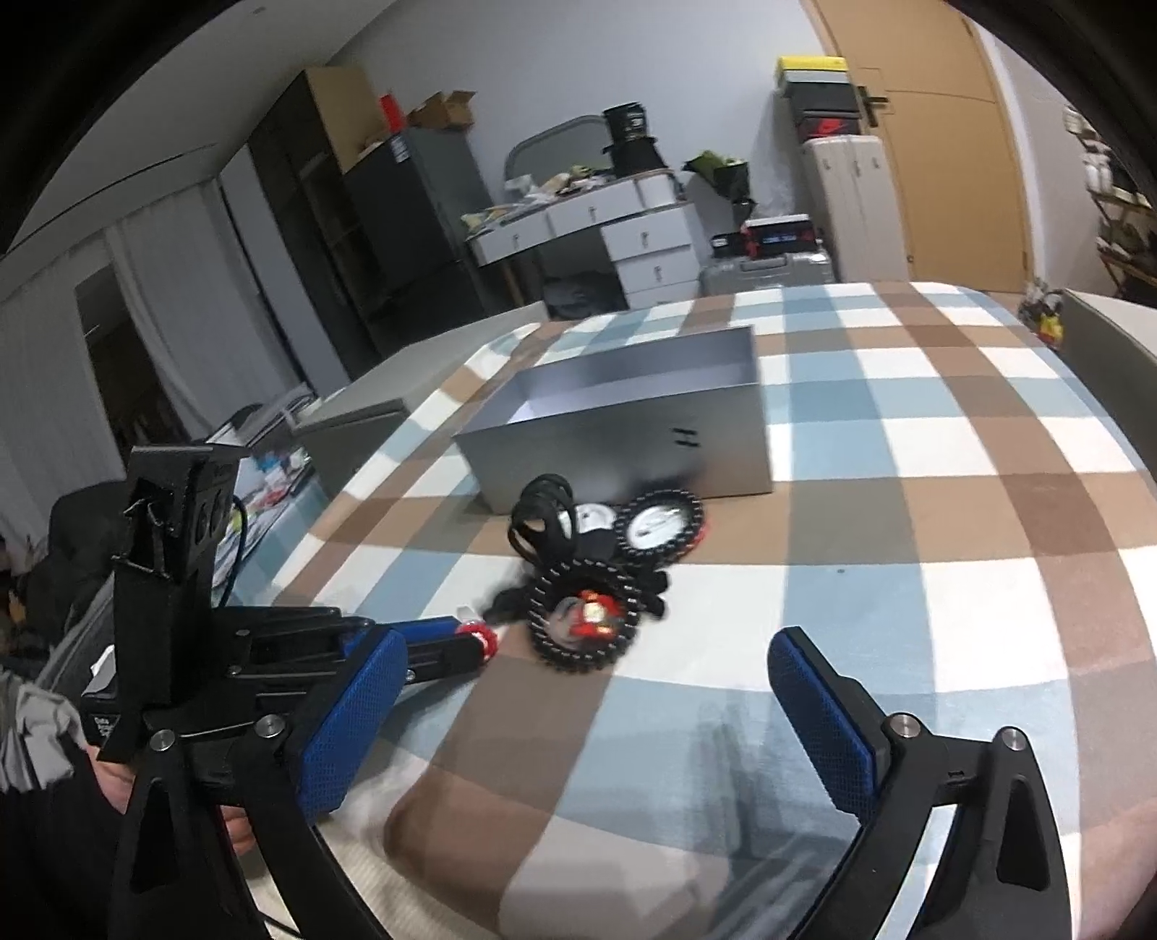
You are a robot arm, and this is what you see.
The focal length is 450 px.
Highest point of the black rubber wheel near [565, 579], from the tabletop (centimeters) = 2.3
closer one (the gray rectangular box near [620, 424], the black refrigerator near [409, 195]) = gray rectangular box
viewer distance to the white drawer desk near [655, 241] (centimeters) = 152.2
